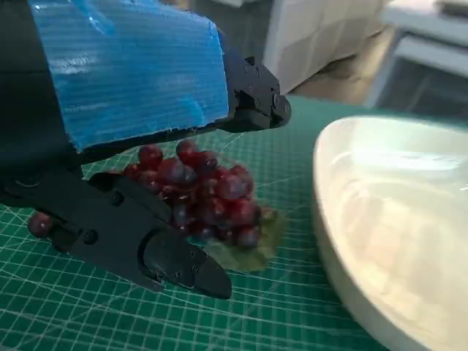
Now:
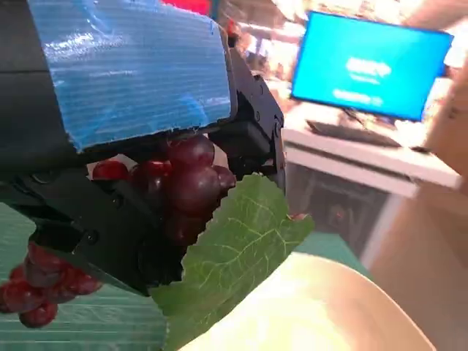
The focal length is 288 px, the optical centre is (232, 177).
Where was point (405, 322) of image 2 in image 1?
out of view
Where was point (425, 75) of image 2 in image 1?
out of view
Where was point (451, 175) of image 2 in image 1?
out of view
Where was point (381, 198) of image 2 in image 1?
out of view
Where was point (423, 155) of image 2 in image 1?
out of view
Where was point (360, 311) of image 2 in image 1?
out of view
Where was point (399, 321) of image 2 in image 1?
out of view
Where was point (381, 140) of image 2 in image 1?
out of view
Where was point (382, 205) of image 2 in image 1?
out of view
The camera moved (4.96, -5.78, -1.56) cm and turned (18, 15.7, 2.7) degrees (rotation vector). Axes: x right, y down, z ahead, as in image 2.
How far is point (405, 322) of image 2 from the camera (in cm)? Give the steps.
In image 1: out of view, so can't triangulate
Depth by eye ≈ 28.1 cm
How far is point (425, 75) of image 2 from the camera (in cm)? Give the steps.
In image 1: out of view, so can't triangulate
Depth by eye ≈ 116.9 cm
